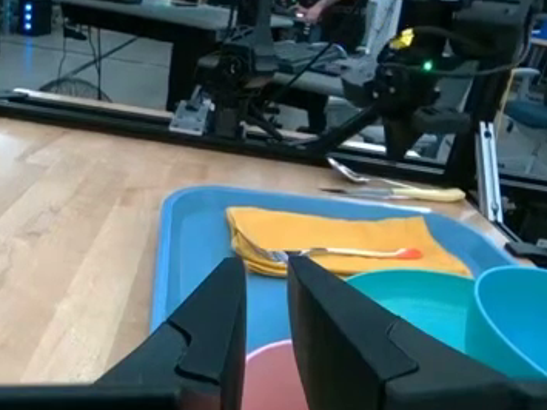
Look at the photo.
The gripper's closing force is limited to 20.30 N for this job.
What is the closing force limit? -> 20.30 N
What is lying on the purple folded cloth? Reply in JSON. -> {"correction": "the folded cloth is yellow-orange, not purple", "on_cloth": "a fork"}
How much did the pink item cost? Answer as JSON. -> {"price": null, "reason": "can't tell from a photo"}
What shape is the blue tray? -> The tray is a rectangle with rounded corners.
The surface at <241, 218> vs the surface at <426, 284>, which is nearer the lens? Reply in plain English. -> That's the surface at <426, 284>.
